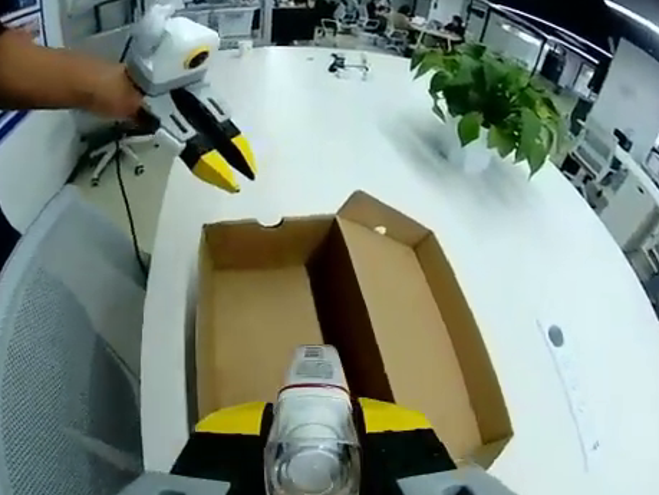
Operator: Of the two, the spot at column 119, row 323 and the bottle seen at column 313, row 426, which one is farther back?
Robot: The spot at column 119, row 323
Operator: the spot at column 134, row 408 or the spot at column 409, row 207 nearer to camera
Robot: The spot at column 134, row 408
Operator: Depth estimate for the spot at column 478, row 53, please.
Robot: Around 466 millimetres
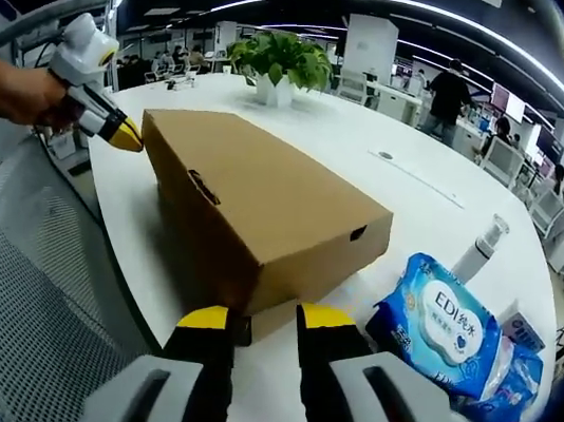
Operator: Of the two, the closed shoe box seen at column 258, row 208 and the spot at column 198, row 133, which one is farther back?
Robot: The spot at column 198, row 133
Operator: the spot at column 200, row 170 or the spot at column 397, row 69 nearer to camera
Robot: The spot at column 200, row 170
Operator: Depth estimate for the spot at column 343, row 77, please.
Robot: Around 2935 millimetres
